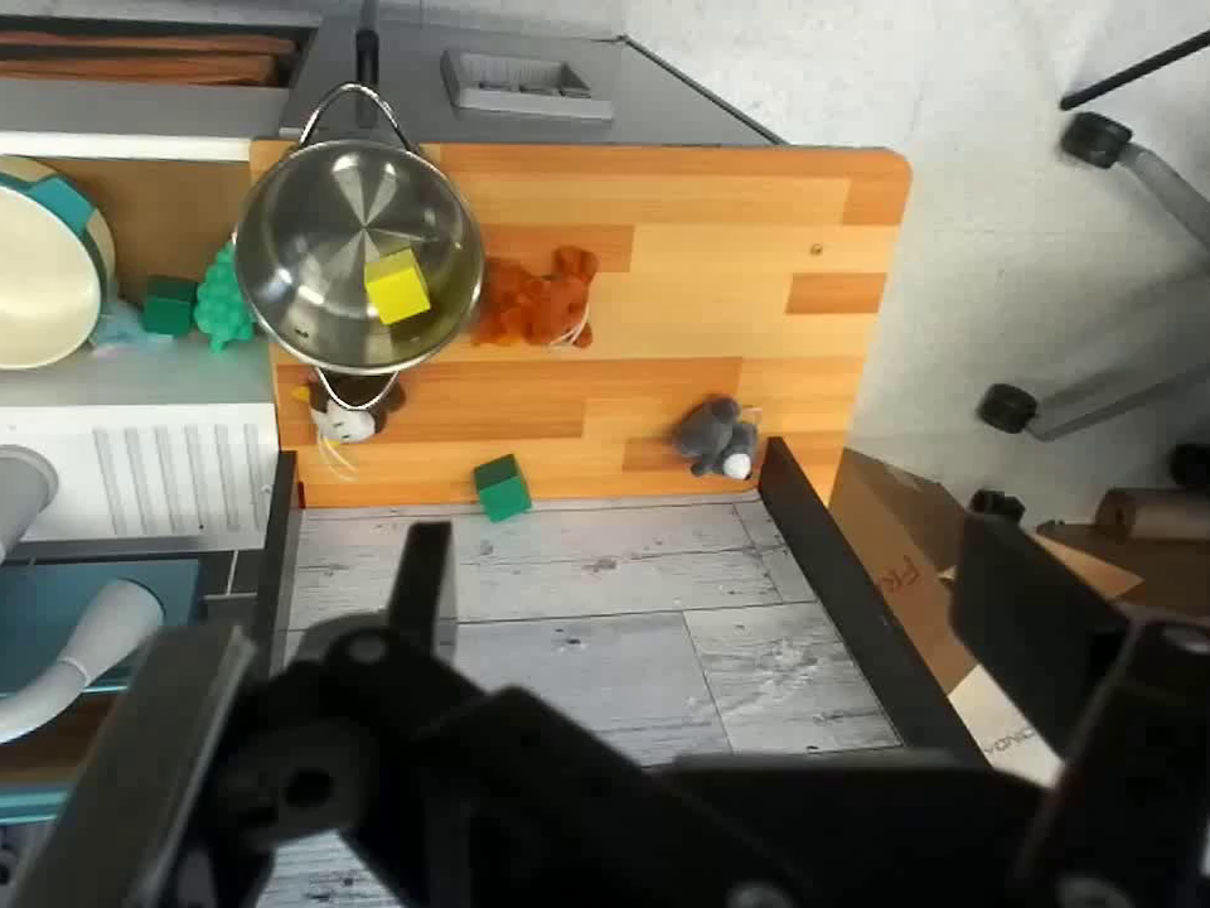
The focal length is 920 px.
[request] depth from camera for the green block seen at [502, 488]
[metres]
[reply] 0.638 m
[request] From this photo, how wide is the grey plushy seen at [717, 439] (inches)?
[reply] 2.0 in
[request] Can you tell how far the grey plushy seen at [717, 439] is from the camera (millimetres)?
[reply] 631 mm
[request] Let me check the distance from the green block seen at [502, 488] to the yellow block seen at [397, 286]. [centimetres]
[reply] 16.5 cm
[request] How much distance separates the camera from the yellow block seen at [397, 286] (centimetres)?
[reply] 54.0 cm
